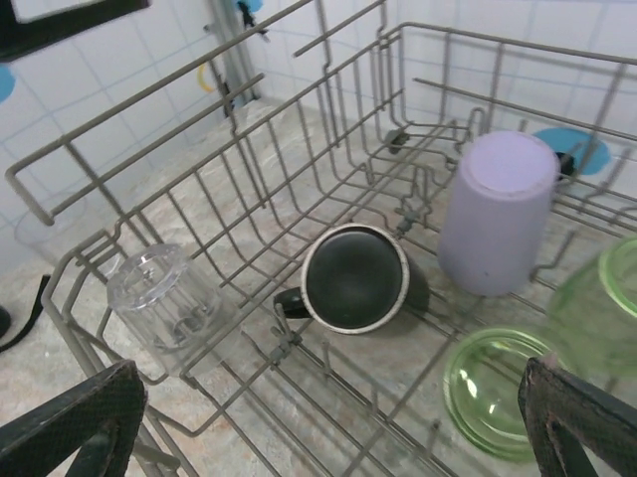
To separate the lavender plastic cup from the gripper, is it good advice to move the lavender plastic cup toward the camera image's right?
yes
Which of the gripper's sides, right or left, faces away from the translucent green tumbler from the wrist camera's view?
left
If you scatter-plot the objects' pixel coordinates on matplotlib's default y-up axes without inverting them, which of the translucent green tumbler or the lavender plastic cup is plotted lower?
the lavender plastic cup
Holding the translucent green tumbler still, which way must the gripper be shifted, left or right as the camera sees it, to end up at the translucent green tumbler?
right
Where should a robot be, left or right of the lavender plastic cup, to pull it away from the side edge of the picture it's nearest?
left
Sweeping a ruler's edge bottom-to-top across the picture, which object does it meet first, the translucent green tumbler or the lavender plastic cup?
the translucent green tumbler
